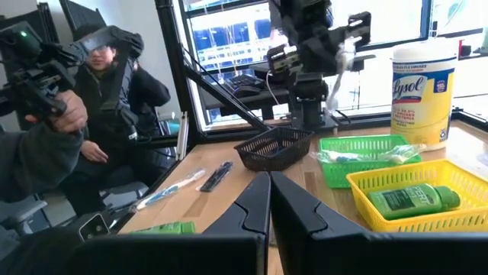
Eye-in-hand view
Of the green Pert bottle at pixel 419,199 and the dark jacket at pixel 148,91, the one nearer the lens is the green Pert bottle.
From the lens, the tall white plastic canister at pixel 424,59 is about 45.2 cm away.
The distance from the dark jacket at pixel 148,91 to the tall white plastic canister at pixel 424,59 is 84.6 cm.
